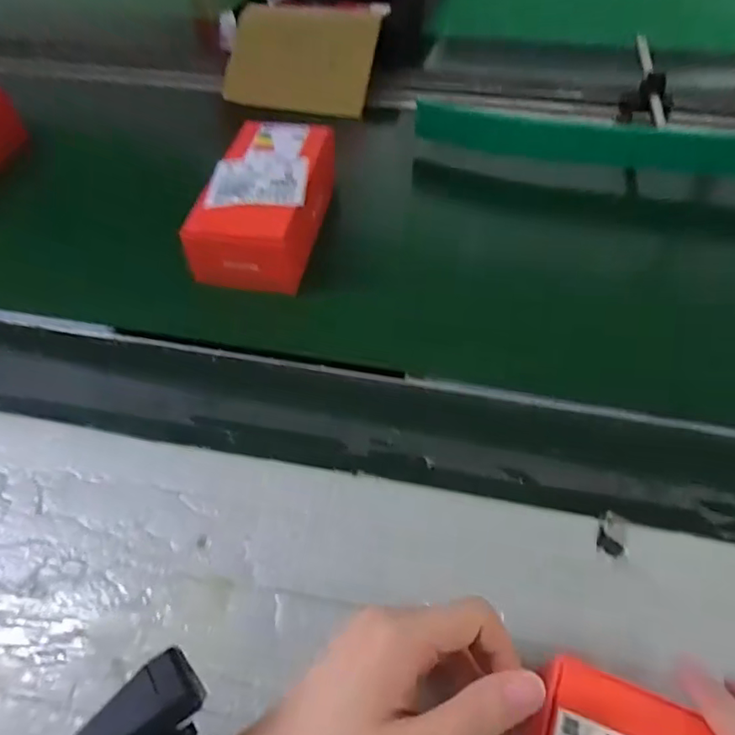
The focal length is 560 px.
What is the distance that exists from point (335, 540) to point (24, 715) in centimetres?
19.2

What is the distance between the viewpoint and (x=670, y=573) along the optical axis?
1.073 ft

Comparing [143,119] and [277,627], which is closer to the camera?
[277,627]

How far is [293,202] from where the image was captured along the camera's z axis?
1.533 feet

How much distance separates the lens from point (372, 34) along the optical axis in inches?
25.35

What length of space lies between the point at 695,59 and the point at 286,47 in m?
0.847

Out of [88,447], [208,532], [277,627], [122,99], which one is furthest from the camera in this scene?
[122,99]

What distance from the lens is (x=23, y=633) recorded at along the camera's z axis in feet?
1.075

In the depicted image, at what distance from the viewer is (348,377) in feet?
1.384

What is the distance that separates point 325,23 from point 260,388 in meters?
0.449

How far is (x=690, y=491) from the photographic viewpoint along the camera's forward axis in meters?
0.362

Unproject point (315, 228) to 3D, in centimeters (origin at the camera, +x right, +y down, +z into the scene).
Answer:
(-4.8, -12.9, 51.6)

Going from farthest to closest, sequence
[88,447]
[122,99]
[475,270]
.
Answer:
[475,270] > [122,99] > [88,447]

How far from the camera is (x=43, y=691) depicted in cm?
31.1

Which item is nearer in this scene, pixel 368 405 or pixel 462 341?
pixel 368 405

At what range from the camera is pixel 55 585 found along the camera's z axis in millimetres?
345

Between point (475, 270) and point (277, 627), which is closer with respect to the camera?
point (277, 627)

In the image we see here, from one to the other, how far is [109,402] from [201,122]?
42.5 cm

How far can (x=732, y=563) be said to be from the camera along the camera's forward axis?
0.330m

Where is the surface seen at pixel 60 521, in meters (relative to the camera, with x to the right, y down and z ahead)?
(-0.201, 0.101, 0.364)

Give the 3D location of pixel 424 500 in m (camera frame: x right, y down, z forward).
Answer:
(0.036, 0.085, 0.354)

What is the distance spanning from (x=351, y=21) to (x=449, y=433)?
0.501m

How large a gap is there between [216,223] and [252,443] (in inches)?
7.40
